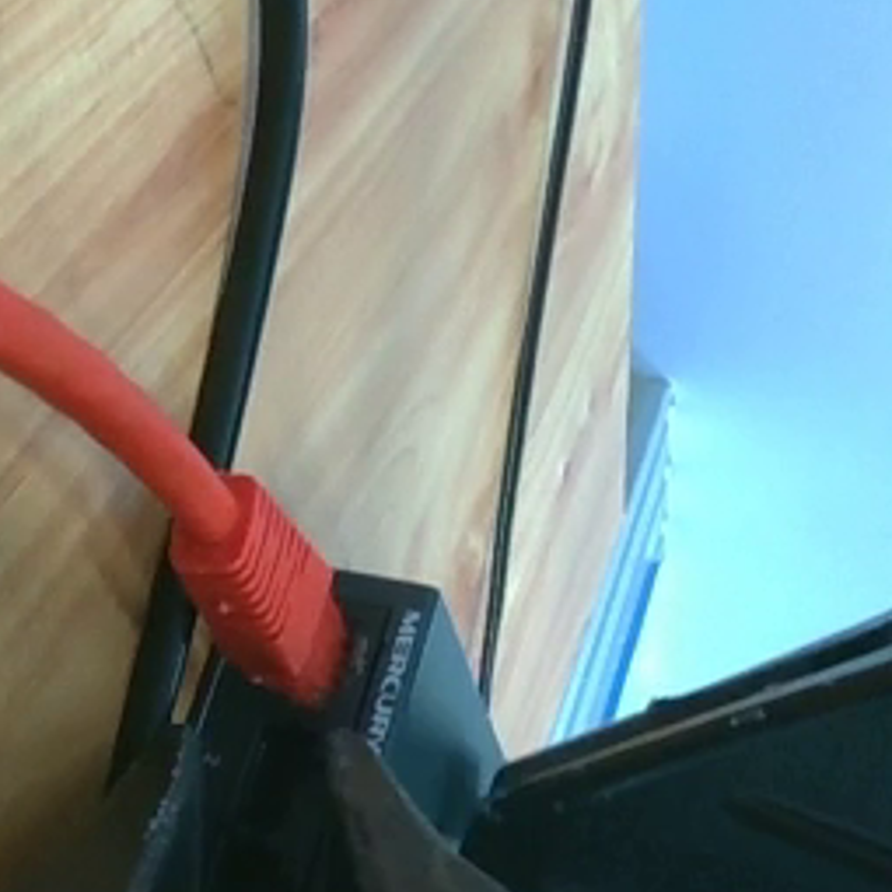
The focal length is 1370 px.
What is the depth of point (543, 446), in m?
0.32
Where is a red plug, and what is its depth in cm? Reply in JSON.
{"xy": [260, 589], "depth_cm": 13.7}
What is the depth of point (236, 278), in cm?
15.2
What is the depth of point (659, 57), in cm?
41.2
